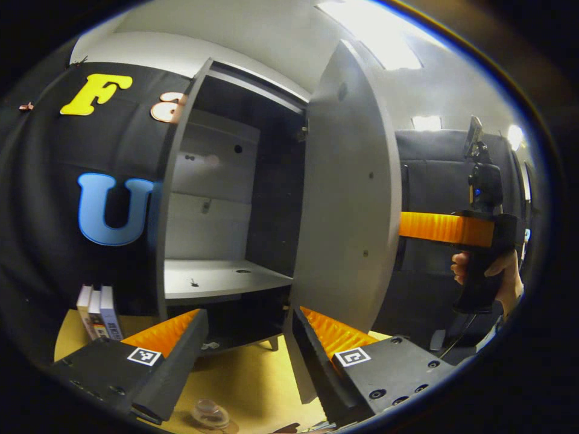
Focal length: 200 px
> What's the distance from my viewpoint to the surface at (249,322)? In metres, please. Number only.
0.550
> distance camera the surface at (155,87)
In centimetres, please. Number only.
56.5
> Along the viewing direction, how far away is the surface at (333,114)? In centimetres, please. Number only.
46.0
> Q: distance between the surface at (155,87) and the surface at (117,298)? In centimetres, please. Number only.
114.5
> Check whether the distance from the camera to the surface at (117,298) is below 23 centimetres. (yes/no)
no
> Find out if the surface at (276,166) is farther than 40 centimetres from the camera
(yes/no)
yes
